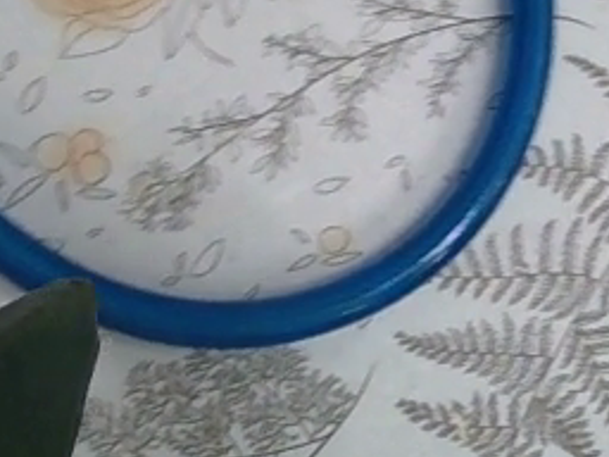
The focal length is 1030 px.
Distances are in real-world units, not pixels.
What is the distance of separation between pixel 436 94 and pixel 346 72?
2.5cm

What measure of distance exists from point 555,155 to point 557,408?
6.9 cm

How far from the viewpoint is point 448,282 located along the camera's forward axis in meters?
0.27

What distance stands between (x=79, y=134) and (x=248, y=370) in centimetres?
7.1

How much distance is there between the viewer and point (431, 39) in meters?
0.27

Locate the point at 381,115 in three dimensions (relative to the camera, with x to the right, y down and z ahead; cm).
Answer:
(2.1, -3.0, 26.4)

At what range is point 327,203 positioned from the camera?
0.26 m

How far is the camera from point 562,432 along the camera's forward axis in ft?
0.91

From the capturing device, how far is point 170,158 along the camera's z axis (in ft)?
0.84

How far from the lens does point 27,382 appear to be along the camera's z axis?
0.13 m

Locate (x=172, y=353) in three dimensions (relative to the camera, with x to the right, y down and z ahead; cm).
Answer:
(-3.2, 3.0, 25.9)

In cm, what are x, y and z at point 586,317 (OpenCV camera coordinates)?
(7.8, 2.4, 27.7)

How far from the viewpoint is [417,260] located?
25.9cm

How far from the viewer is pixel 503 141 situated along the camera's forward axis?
0.26m

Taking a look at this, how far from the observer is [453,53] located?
0.27 metres

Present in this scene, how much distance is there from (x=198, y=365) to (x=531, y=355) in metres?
0.09

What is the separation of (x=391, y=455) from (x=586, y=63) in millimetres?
118
